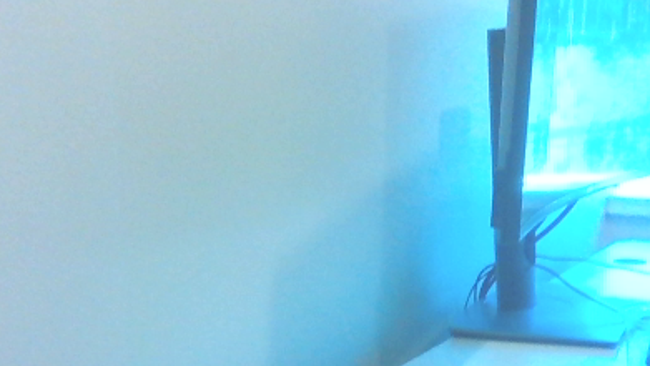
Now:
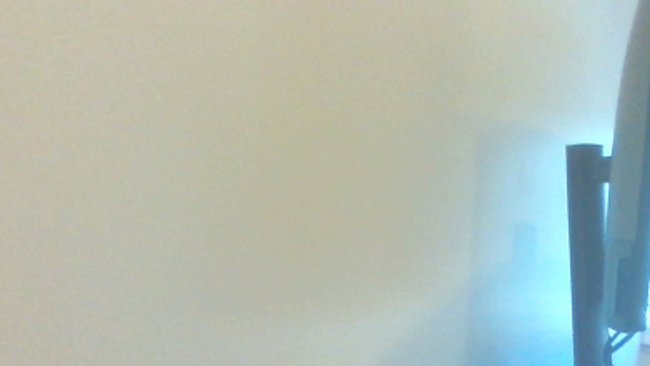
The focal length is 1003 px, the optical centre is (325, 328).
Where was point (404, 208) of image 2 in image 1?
[300, 120]
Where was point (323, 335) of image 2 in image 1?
[206, 255]
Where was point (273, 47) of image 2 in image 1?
out of view
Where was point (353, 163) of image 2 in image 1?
[234, 84]
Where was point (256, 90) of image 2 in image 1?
[109, 28]
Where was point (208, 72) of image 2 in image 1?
[49, 18]
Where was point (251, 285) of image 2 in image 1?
[117, 219]
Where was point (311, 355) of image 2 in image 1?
[193, 275]
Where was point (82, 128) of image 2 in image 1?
out of view
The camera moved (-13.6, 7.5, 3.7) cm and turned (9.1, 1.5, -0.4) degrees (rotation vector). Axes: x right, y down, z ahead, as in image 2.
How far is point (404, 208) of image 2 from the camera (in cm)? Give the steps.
Same point in image 1: (300, 120)
Lens distortion: small
With the camera's turn undone = (300, 120) rotated by (-9.1, -1.5, 0.4) degrees = (275, 282)
Disparity in x = 275 - 404 = -129 px
Pixels from centre = 275 - 325 = -50 px
Depth = (focal length * move right - pixels from centre * move ahead) / disparity = (1003 * (-13.6) - (-50) * 3.7) / (-129) = (-13640.8 - (-185)) / (-129) = -13455.8 / (-129) = 104.3 cm
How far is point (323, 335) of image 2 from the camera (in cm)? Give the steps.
Same point in image 1: (206, 255)
Lens distortion: small
With the camera's turn undone = (206, 255) rotated by (-9.1, -1.5, 0.4) degrees = (179, 414)
Disparity in x = 179 - 323 = -144 px
Pixels from centre = 179 - 325 = -146 px
Depth = (focal length * move right - pixels from centre * move ahead) / disparity = (1003 * (-13.6) - (-146) * 3.7) / (-144) = (-13640.8 - (-540.2)) / (-144) = -13100.6 / (-144) = 91.0 cm
